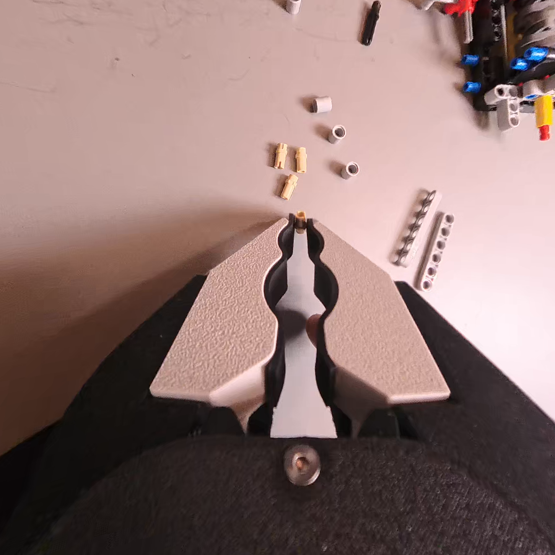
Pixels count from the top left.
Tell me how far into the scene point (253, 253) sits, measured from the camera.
10.7 centimetres.
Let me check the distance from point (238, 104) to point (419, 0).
roughly 12.8 centimetres
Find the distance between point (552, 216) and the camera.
17.7 centimetres, roughly.
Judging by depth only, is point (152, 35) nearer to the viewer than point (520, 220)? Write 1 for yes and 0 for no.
1
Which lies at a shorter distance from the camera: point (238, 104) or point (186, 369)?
Point (186, 369) is nearer the lens.
